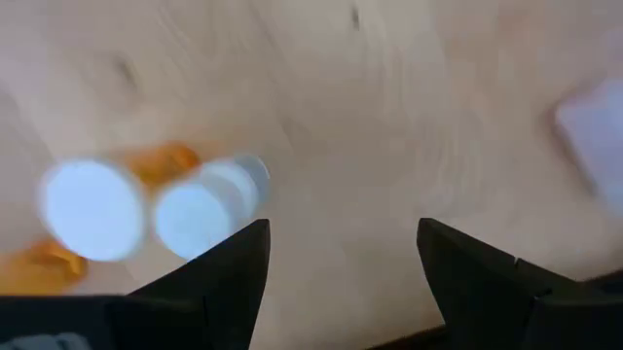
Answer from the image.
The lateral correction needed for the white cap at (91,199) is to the left.
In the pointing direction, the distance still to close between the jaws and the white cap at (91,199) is 17 millimetres.
